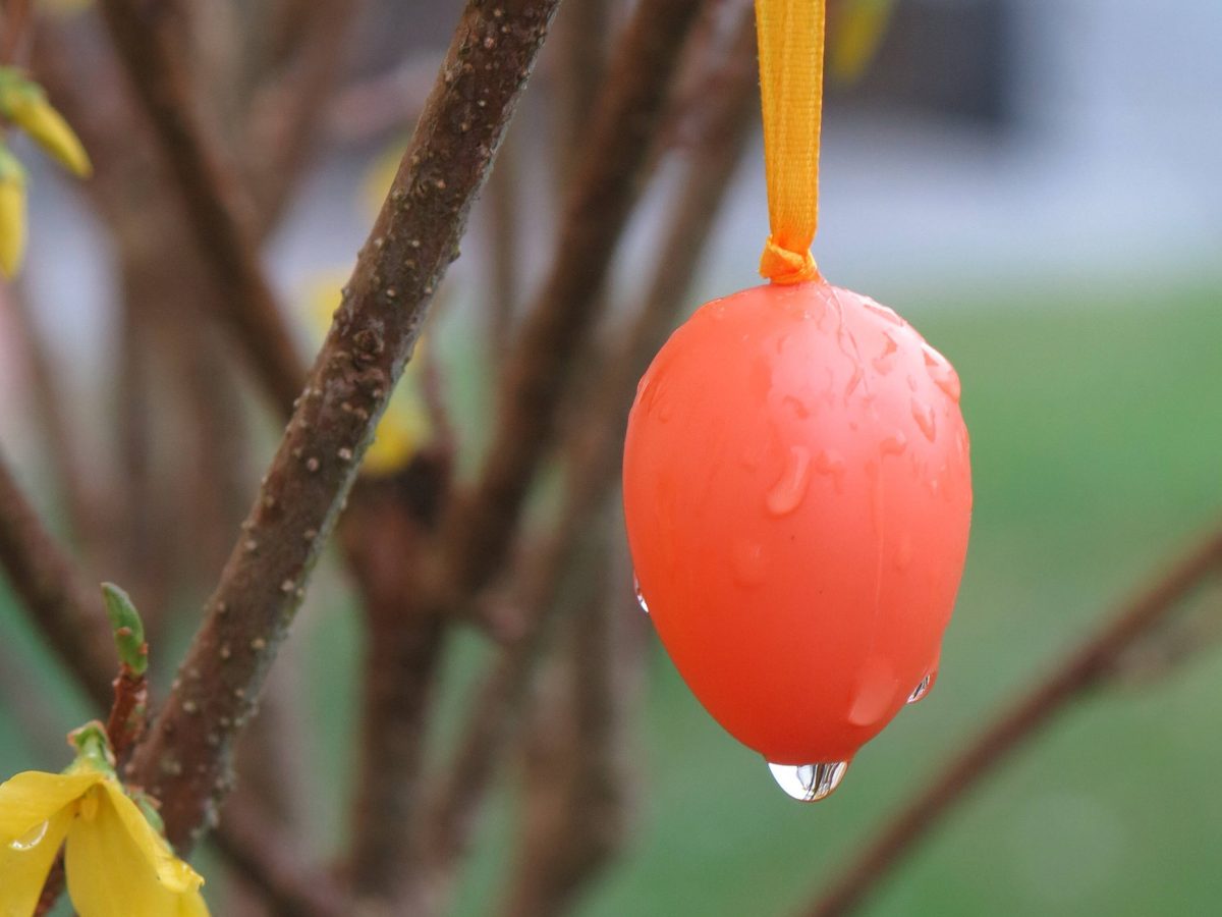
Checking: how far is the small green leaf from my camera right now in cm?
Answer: 17.3 cm
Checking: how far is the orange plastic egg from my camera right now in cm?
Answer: 17.8 cm
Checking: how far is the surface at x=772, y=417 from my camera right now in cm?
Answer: 17.9 cm
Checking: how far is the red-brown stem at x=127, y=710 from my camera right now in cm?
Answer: 18.5 cm
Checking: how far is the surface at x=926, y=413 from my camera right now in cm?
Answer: 18.3 cm
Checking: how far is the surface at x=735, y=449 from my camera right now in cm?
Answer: 17.9 cm
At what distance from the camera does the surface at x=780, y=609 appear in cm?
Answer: 18.0 cm
